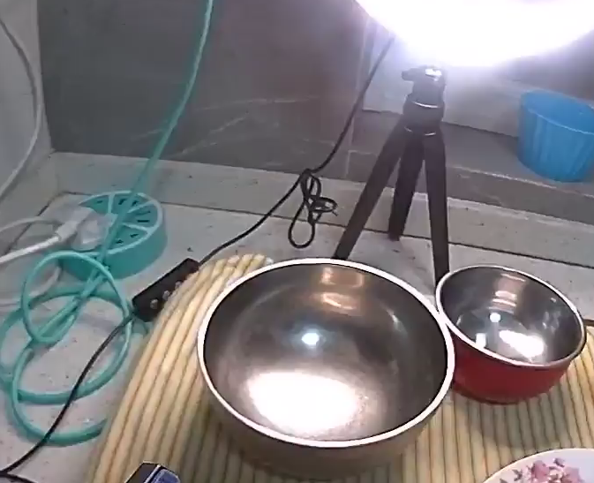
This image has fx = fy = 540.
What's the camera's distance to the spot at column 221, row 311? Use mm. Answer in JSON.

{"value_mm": 322}

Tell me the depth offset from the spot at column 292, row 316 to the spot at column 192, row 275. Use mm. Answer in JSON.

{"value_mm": 104}

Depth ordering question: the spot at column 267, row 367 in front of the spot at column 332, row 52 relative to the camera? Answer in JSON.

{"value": true}

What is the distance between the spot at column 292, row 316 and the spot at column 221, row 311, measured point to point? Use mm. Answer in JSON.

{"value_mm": 48}

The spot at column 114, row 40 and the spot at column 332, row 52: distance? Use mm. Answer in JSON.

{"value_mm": 229}

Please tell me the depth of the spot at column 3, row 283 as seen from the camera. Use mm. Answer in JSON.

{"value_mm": 484}

